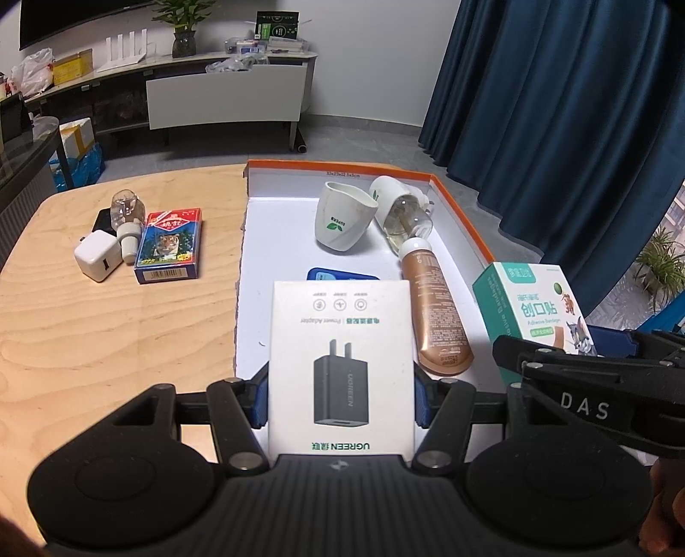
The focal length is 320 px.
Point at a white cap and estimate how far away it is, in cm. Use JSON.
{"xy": [412, 244], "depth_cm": 28.7}
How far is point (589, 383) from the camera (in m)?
0.077
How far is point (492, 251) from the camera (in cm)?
105.7
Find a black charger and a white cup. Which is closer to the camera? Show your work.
Black charger: at (341, 379), depth ≈ 11.8 cm
White cup: at (346, 209), depth ≈ 27.2 cm
Depths: 11.8 < 27.2
Closer: black charger
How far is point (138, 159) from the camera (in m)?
1.106
